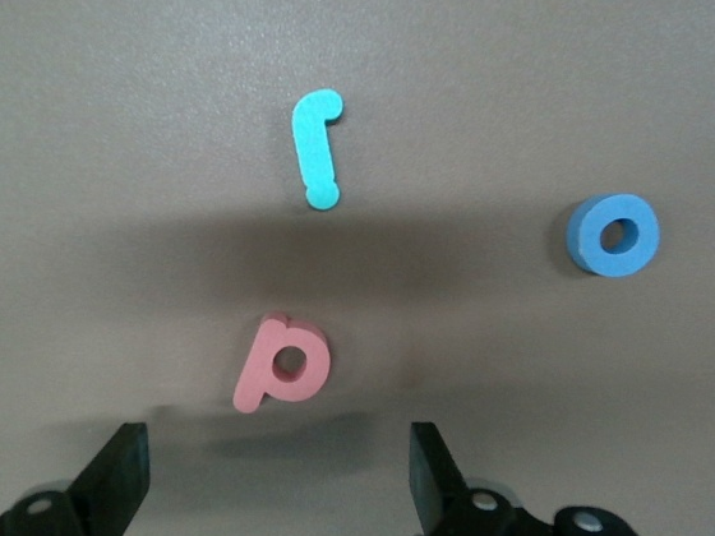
Question: left/right distance from the fingertips to the pink letter
Measure in centimetres.
Answer: The lateral offset of the pink letter from the gripper fingertips is 0.5 centimetres left.

Question: From the gripper's perspective, how far above or below its aim is the pink letter? Measure in centimetres.
Answer: Relative to where the jaws point in the wrist view, the pink letter is 2.3 centimetres up.

